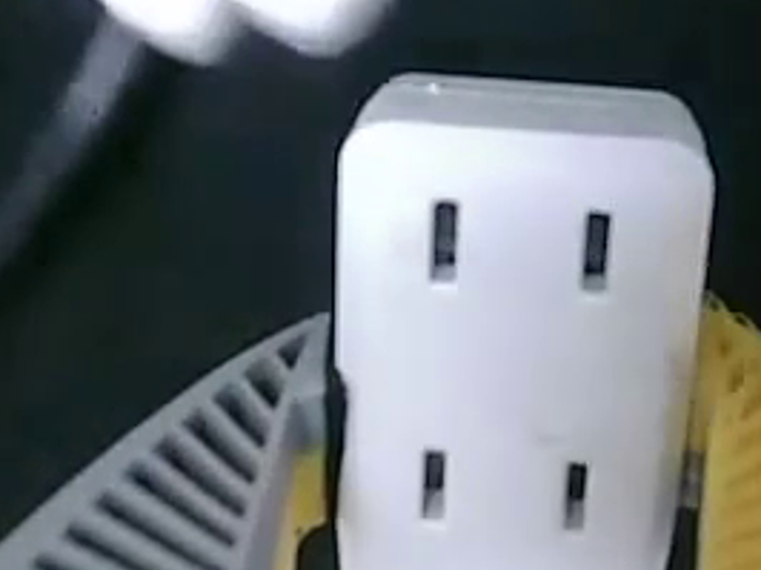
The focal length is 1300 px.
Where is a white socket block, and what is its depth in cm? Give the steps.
Pixel: (522, 233)
Endpoints: (342, 373), (687, 399)
Span in the image = √((687 - 342)² + (399 - 373)²) = 346 px
Physical span ≈ 3.1 cm
Distance from the camera = focal length × physical span / span in the image = 1300 × 3.1 / 346 = 11.6 cm
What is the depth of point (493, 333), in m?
0.114
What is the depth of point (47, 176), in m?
0.115
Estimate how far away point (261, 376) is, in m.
0.116
